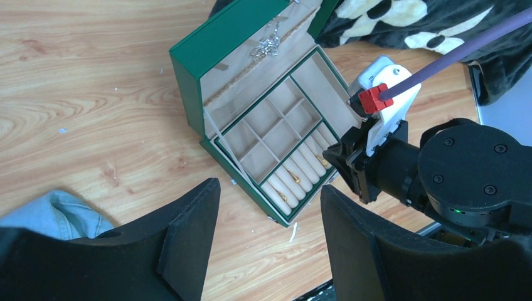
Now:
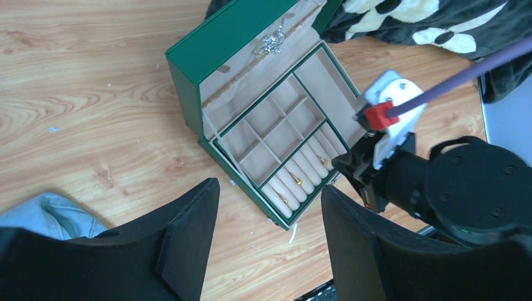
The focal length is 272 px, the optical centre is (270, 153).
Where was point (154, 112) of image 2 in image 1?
[157, 114]
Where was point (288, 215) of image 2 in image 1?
[288, 212]
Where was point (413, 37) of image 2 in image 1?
[405, 41]
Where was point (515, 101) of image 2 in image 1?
[509, 103]
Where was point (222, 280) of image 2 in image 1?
[224, 278]
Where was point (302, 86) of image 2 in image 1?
[299, 88]
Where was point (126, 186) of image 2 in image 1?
[131, 185]
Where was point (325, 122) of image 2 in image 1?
[321, 122]
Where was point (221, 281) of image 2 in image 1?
[222, 279]
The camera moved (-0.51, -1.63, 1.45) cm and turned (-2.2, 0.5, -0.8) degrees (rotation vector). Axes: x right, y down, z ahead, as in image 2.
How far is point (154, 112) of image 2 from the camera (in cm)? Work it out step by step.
Match in image 1: (157, 114)
Lens distortion: small
Without the rotation = (157, 114) rotated by (2.2, -0.5, 0.8) degrees = (154, 102)
Disparity in y = 102 − 112 = -10 px
Pixels from centre = 102 − 153 = -51 px
Depth = (focal length × move down − pixels from centre × move ahead) / disparity = (272 × (-1.63) − (-51) × 1.45) / (-10) = (-443.36 − (-73.95)) / (-10) = -369.41 / (-10) = 36.9 cm
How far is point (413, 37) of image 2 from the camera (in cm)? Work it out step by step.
Match in image 1: (405, 41)
Lens distortion: small
Without the rotation = (405, 41) rotated by (2.2, -0.5, 0.8) degrees = (406, 31)
Disparity in x = 406 − 413 = -7 px, too small to triangulate
Depth ≈ 45.4 cm
